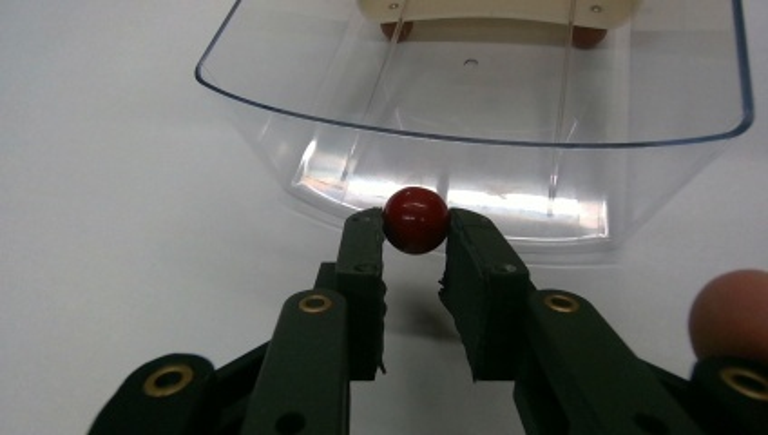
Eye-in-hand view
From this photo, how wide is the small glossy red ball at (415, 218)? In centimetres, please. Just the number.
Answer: 1.6
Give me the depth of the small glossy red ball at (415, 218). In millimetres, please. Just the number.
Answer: 94
